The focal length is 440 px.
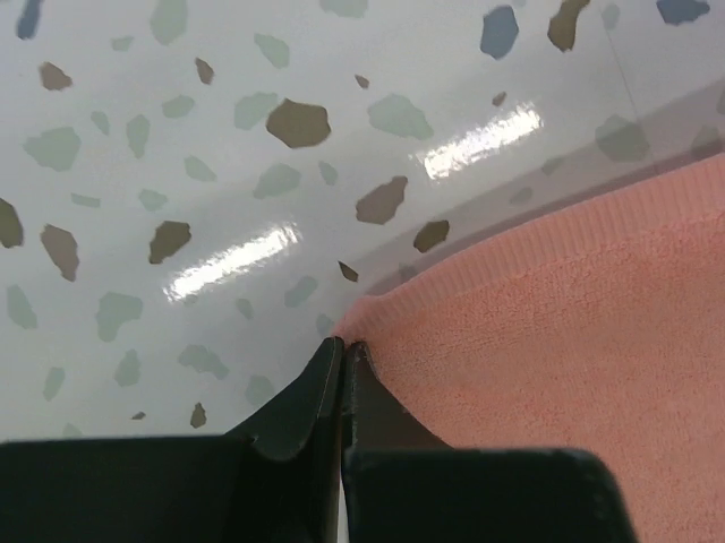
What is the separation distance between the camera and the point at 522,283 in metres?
0.14

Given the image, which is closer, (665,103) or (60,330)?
(665,103)

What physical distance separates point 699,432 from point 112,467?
0.631 feet

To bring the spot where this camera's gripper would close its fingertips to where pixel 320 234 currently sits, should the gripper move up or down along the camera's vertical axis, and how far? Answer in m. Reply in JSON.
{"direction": "up", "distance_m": 0.038}

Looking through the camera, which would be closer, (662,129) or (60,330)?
(662,129)

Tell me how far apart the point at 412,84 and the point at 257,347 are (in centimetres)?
10.6

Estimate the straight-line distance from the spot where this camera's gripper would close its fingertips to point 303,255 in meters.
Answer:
0.04

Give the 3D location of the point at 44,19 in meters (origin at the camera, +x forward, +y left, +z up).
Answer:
(0.145, 0.107, 0.084)

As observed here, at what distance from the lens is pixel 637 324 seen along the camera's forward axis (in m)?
0.15

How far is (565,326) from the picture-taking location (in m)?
0.15

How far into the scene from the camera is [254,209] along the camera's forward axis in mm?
153

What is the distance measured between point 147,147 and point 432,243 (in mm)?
103

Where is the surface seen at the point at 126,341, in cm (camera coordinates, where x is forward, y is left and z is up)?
(16.3, 9.1, -2.5)

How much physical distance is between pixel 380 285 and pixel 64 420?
0.441 ft

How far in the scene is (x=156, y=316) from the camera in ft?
0.53

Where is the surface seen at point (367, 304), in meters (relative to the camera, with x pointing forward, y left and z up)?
(0.152, 0.001, -0.010)

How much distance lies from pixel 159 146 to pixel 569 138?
13.8 centimetres

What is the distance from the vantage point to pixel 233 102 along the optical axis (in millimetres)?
147

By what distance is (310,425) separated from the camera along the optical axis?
0.08m

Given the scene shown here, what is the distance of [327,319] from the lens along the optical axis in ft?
0.52

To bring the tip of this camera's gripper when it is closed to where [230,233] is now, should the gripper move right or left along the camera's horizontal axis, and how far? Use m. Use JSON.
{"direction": "left", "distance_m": 0.041}

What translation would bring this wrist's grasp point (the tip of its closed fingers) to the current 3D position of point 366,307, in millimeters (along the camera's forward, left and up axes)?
(4, -7, 13)

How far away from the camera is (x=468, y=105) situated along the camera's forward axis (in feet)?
0.47
